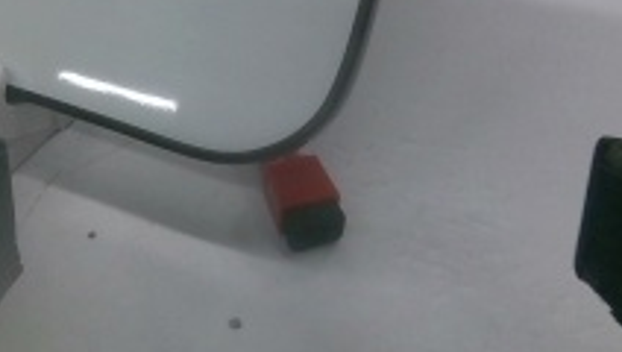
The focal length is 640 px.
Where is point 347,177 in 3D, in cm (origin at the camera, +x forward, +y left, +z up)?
(18.7, -1.0, 0.0)

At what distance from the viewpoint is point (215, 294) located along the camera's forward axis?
0.156 m

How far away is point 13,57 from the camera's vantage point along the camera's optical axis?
162 millimetres

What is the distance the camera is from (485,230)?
177mm

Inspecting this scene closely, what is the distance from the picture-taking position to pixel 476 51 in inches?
9.18

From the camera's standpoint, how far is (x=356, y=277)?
0.163 m

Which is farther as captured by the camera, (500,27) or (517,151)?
(500,27)

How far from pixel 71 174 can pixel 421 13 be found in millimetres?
145

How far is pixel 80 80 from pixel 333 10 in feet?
0.222

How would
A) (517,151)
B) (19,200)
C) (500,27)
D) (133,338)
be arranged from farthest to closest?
(500,27) > (517,151) > (19,200) > (133,338)

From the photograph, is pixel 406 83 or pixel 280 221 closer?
pixel 280 221

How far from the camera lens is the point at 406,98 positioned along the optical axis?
21.3cm

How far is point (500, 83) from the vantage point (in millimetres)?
222

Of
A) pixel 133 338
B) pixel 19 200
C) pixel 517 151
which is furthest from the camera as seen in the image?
pixel 517 151

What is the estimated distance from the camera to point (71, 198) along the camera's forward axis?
17.3 centimetres

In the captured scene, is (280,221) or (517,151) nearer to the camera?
(280,221)

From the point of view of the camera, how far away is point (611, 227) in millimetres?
91

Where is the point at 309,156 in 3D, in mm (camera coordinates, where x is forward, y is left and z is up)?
(174, 1, 5)

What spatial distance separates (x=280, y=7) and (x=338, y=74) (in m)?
0.021

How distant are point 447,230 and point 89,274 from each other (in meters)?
0.094

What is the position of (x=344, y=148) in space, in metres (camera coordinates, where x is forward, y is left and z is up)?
(0.195, -0.010, 0.009)

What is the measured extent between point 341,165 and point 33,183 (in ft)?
0.292

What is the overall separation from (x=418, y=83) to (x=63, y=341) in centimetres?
13.8
